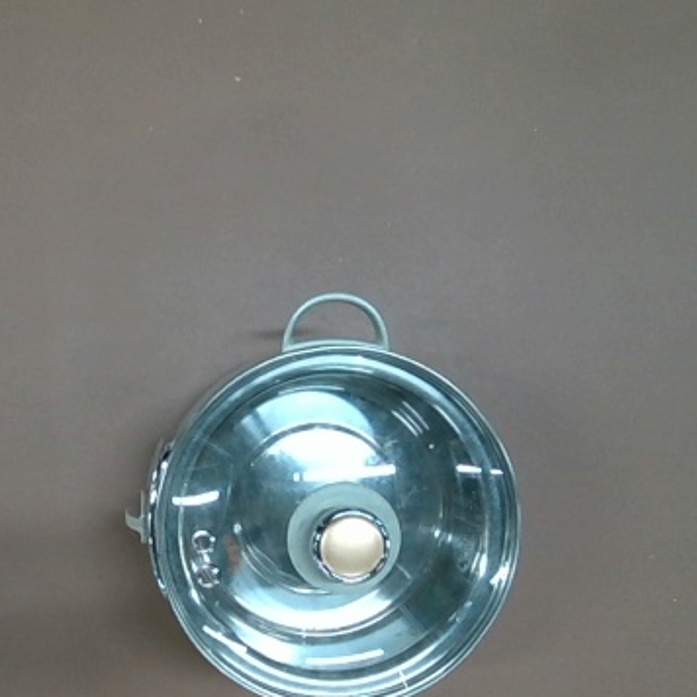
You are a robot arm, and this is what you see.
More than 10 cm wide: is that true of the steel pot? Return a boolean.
True
